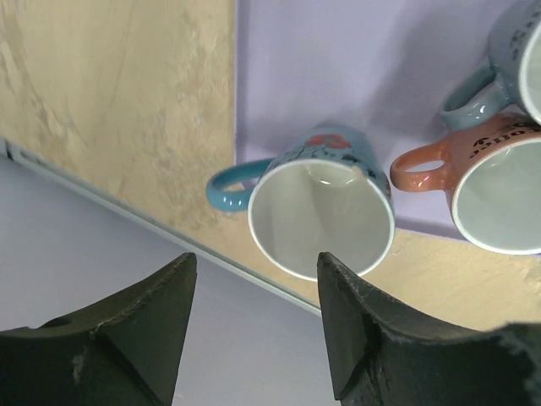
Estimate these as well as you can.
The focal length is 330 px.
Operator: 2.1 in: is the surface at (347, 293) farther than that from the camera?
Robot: Yes
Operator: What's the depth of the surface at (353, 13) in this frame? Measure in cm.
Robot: It's about 21.6 cm away.
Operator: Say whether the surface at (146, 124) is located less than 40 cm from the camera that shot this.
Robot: Yes
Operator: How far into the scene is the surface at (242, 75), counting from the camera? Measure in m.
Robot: About 0.252 m from the camera.
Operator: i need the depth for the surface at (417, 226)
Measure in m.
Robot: 0.283 m or so.
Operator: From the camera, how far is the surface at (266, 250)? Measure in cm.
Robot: Maybe 20.1 cm.
